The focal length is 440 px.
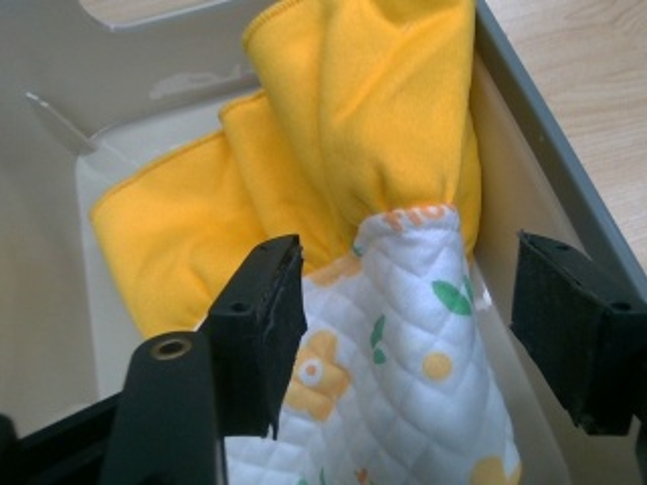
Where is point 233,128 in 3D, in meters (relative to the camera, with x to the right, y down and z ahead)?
(-0.035, -0.045, 0.177)

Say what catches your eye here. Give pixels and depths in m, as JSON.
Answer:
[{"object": "yellow cloth", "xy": [340, 152], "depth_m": 0.123}]

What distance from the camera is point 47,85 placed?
0.686ft

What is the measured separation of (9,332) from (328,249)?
0.115 meters

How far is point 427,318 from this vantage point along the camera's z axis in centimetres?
11.1

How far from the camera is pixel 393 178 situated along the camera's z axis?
0.377 feet

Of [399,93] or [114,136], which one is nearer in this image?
[399,93]

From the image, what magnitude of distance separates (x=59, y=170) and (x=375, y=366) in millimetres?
188

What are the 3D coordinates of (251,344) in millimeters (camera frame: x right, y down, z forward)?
(-11, 17, 73)

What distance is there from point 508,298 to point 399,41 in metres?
0.110

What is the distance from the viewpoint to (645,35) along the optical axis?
0.774 ft

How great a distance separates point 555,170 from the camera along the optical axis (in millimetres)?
122

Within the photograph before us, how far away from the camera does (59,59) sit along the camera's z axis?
0.204m

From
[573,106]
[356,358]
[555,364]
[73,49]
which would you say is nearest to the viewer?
[555,364]

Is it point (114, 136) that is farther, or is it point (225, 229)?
point (114, 136)

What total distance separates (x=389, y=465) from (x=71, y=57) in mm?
212

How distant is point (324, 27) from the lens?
0.134 metres

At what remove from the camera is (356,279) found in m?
0.146
